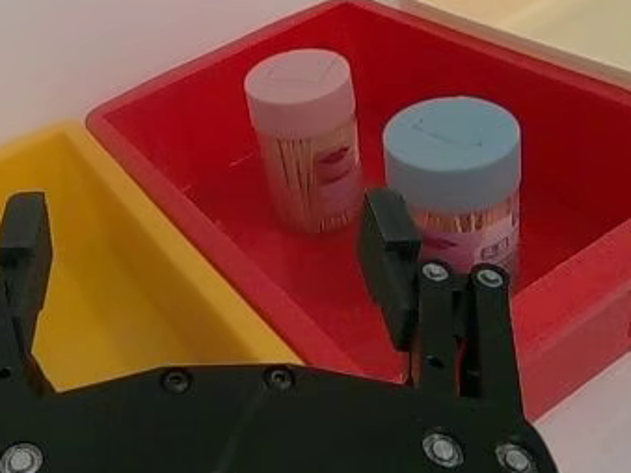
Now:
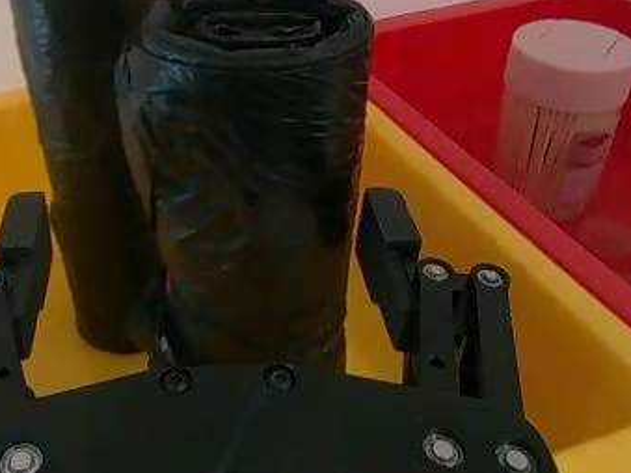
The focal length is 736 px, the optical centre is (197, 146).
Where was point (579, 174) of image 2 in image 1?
[334, 186]
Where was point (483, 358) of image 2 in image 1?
on the gripper
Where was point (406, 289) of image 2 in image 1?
on the gripper
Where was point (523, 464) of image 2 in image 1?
on the gripper
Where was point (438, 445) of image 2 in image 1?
on the gripper
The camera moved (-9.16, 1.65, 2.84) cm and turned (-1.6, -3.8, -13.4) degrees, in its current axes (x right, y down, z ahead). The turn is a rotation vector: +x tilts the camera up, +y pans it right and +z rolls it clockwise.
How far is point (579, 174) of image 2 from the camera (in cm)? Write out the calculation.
Same point in image 1: (334, 186)
Lens distortion: small
Corrected for the turn = (334, 186) rotated by (1.6, 3.8, 13.4) degrees = (374, 203)
Parallax in x = 374 - 579 = -205 px
Pixels from centre = 374 - 197 = 177 px
Depth = (focal length * move right - pixels from centre * move ahead) / parallax = (736 * (-9.16) - 177 * 2.84) / (-205) = (-6741.76 - 502.68) / (-205) = -7244.44 / (-205) = 35.3 cm
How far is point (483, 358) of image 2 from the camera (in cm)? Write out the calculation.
Same point in image 1: it moves with the camera, so can't triangulate
Depth ≈ 14.0 cm
